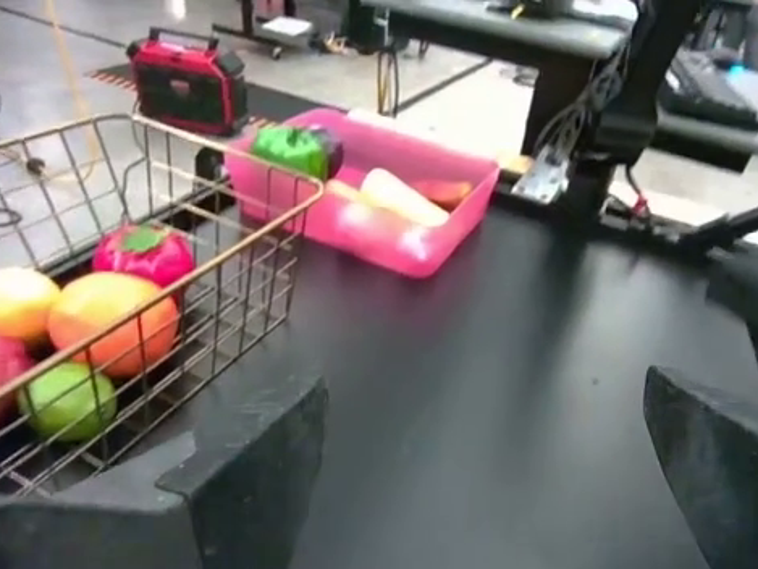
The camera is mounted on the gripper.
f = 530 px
**Question:** If I poke the left side of the green pepper at column 285, row 146, as seen in the image, does it move closer to the fruit at column 102, row 298?
**Answer:** no

**Question:** Should a gripper that must stay clear of the green pepper at column 285, row 146 avoid moving left from the fruit at column 102, row 298, as seen by the camera?
**Answer:** no

**Question:** Moving at the same steady speed straight from the camera, which could the gripper reach last, the fruit at column 102, row 298 or the green pepper at column 285, row 146?
**Answer:** the green pepper

